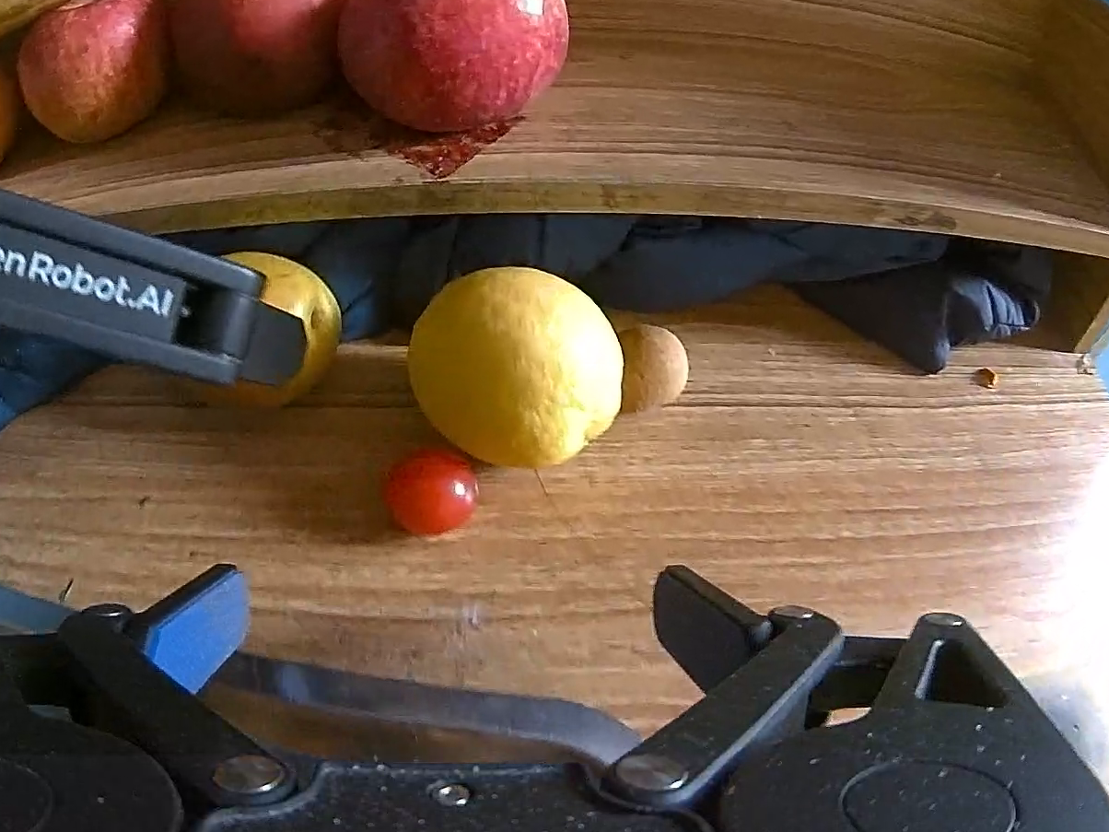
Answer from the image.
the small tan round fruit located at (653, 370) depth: 198 mm
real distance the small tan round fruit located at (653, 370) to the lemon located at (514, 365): 52 mm
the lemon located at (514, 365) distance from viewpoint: 170 mm
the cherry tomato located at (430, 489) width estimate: 26 mm
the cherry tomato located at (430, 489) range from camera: 181 mm
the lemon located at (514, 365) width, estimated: 57 mm
